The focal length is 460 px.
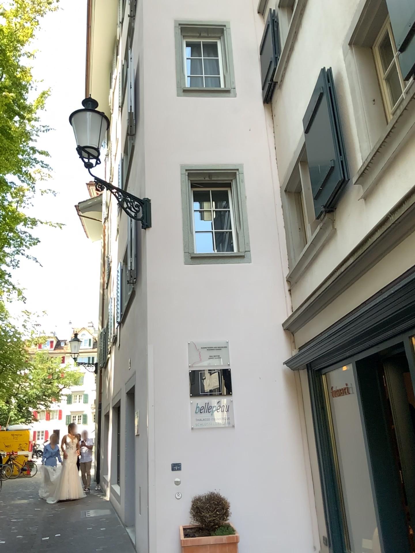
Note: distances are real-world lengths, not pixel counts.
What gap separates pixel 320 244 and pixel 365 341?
1.28 meters

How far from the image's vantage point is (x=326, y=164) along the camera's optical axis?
4.16 m

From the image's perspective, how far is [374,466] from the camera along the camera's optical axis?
386 centimetres

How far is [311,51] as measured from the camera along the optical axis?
15.5 ft

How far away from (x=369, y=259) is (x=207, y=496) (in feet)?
9.44

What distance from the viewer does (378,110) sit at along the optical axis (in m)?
3.51

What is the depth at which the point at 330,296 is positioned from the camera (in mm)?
4184

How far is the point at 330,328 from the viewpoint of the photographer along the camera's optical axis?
12.5ft

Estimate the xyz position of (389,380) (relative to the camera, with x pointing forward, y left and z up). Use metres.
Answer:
(3.95, -1.55, -0.90)

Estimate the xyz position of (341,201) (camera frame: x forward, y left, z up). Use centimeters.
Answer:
(402, -116, 65)

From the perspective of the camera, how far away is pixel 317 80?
4.20 meters

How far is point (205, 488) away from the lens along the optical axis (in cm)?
493

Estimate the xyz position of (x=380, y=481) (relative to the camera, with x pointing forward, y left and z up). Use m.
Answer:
(3.78, -1.41, -1.69)

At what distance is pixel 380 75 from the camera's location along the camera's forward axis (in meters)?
3.48
